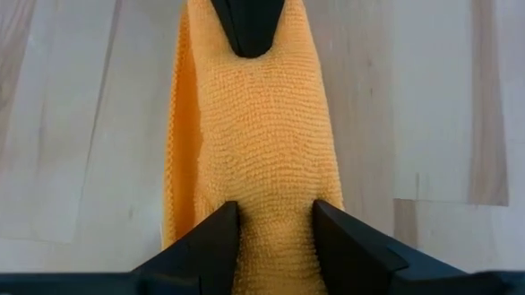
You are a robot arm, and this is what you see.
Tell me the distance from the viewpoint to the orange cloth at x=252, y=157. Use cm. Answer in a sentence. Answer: From the look of it, the orange cloth at x=252, y=157 is 9.6cm from the camera.
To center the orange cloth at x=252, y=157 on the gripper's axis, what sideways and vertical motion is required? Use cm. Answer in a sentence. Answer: The in-plane displacement between the gripper axis and the orange cloth at x=252, y=157 amounts to 0.8cm to the left and 2.5cm up.
